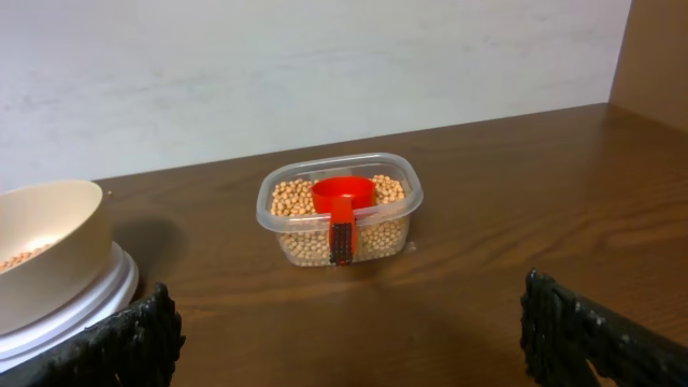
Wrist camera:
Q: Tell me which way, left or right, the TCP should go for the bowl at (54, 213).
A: Confirmed: left.
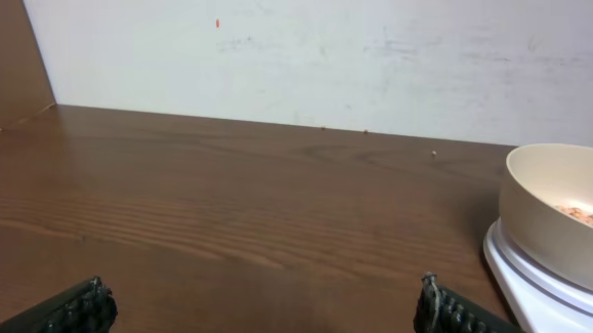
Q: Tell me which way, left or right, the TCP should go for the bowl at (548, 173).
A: Confirmed: right.
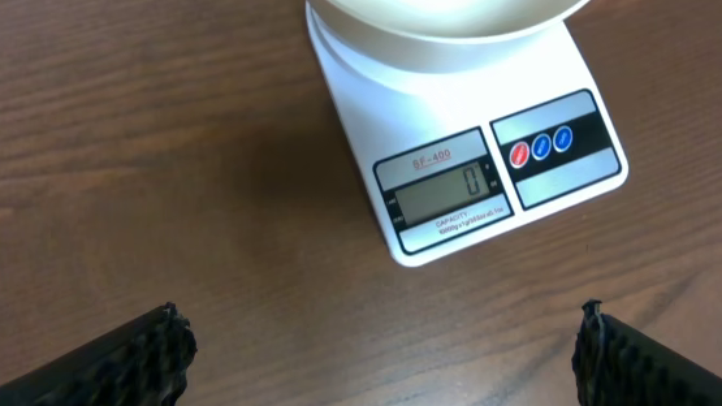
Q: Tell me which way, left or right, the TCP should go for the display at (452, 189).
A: Confirmed: right.
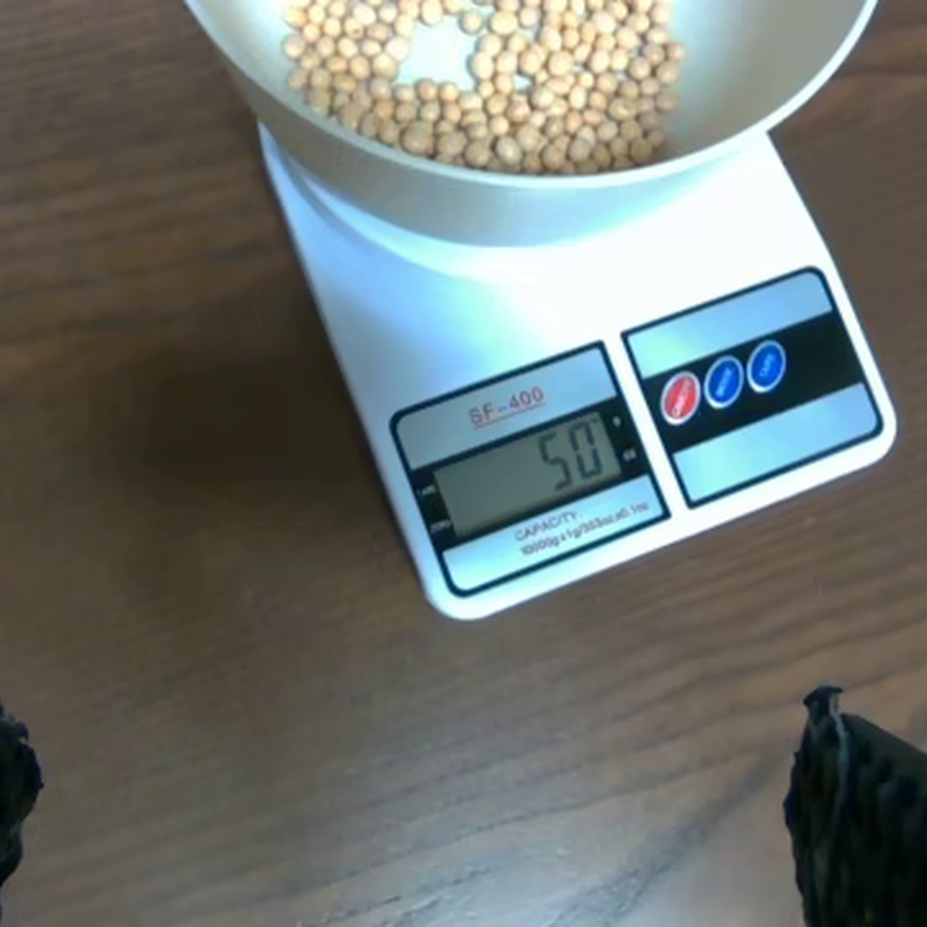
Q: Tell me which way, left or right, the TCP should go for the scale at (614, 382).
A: Confirmed: right.
